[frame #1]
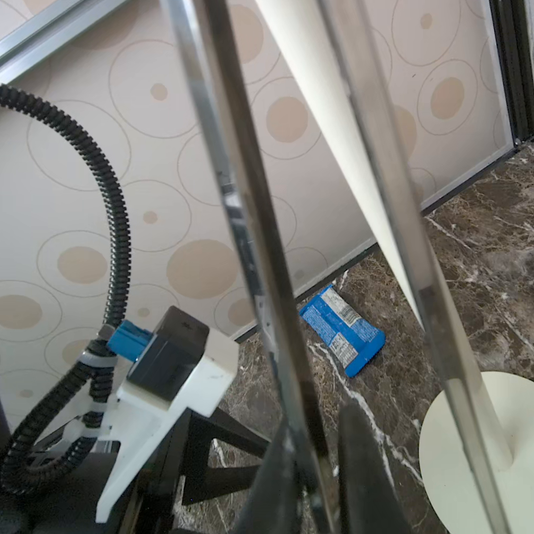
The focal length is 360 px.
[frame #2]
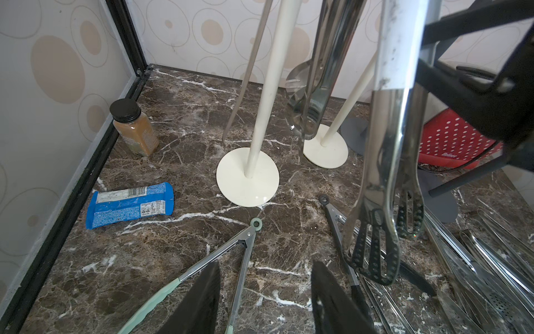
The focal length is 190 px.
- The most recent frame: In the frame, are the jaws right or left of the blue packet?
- Right.
